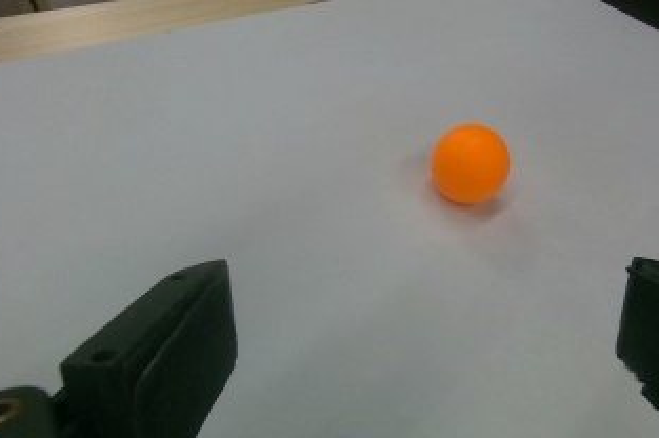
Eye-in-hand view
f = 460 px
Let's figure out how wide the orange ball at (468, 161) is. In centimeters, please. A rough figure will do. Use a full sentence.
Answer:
Width-wise, the orange ball at (468, 161) comes in at 4 centimeters.
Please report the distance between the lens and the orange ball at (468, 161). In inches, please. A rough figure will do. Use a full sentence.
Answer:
The camera sees the orange ball at (468, 161) at a depth of 9 inches.
